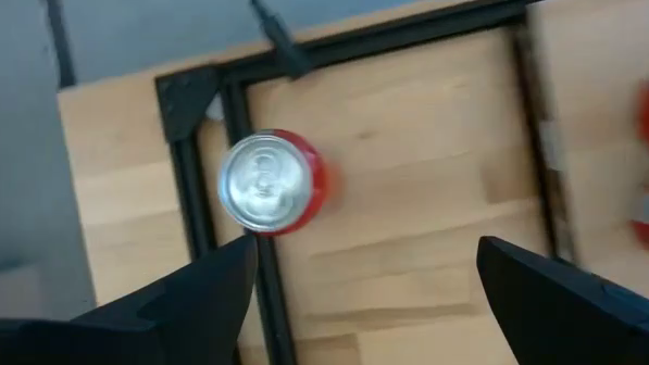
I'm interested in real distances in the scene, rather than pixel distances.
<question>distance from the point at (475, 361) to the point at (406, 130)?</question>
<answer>212mm.</answer>
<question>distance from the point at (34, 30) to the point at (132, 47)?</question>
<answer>385mm.</answer>
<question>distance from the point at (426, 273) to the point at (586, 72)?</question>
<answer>198mm.</answer>
